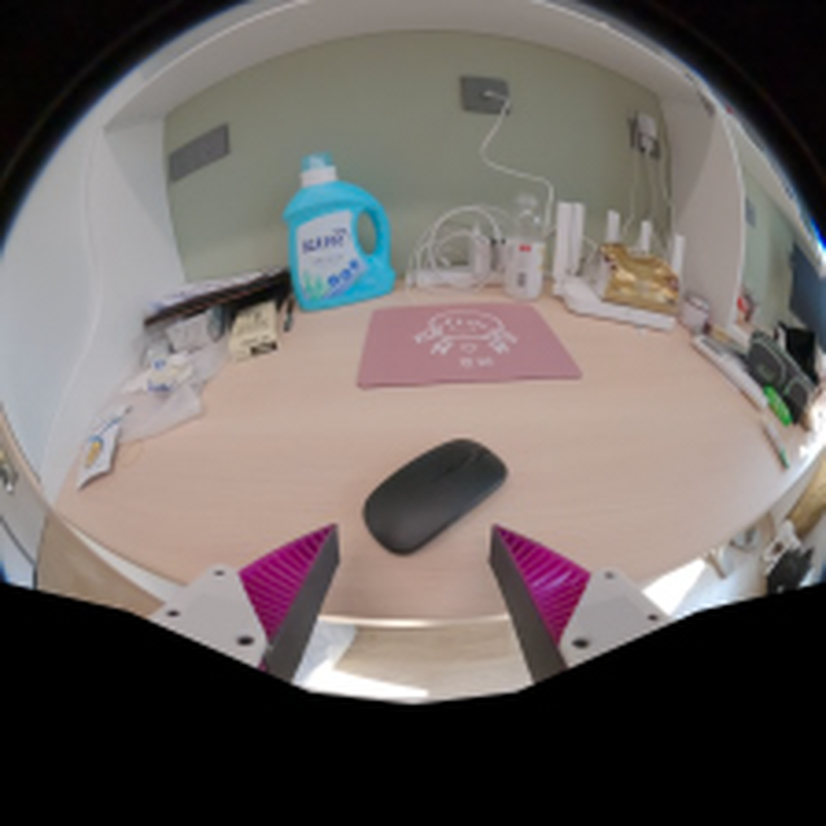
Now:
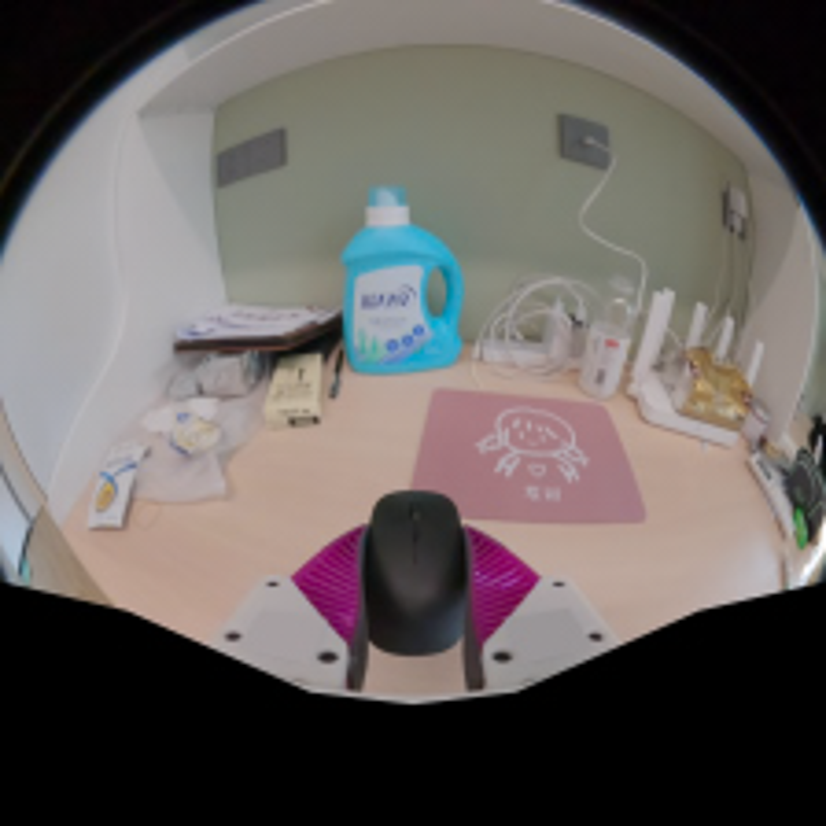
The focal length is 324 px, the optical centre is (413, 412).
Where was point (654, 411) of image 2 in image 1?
[578, 300]
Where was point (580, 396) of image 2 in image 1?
[507, 299]
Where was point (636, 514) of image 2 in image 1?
[570, 373]
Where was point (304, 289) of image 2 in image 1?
[253, 256]
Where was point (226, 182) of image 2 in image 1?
[178, 177]
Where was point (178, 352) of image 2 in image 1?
[149, 326]
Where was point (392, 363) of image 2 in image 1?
[335, 296]
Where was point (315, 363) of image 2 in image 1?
[269, 306]
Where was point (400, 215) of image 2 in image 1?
[328, 174]
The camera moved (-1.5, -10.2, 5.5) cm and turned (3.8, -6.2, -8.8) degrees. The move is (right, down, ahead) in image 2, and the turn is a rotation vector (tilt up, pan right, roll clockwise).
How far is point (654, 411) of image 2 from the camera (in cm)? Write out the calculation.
In image 1: (578, 300)
Lens distortion: too large to triangulate
Depth by eye: about 36.8 cm
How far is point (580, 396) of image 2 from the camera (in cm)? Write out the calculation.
In image 1: (507, 299)
Lens distortion: too large to triangulate
Depth by eye: about 44.1 cm
